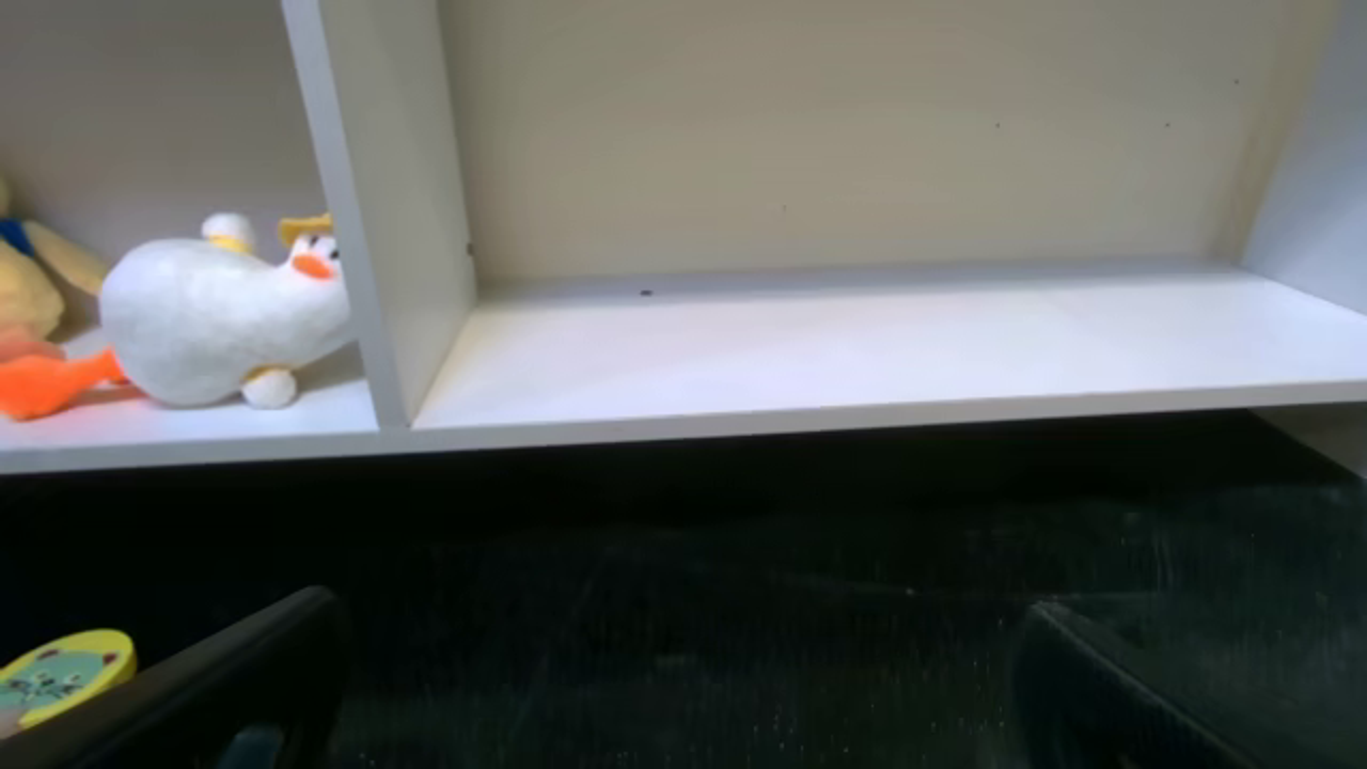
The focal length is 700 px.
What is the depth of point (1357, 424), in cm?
43.1
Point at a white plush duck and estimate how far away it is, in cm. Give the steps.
Pixel: (225, 321)
Endpoints: (169, 240), (176, 404)
Size in pixels = √((176 − 169)² + (404 − 240)²) = 164 px
True size ≈ 7.4 cm
Depth = focal length × true size / size in pixels = 700 × 7.4 / 164 = 31.6 cm
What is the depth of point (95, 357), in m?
0.329
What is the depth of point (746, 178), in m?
0.460
